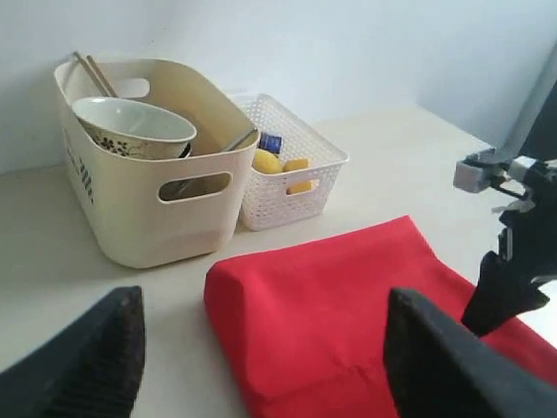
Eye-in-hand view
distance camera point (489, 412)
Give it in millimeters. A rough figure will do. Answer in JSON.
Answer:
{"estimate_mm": 73}
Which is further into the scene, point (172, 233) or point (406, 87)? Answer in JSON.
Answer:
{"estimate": "point (406, 87)"}
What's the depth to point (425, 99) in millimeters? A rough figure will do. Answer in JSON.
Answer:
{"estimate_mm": 1090}
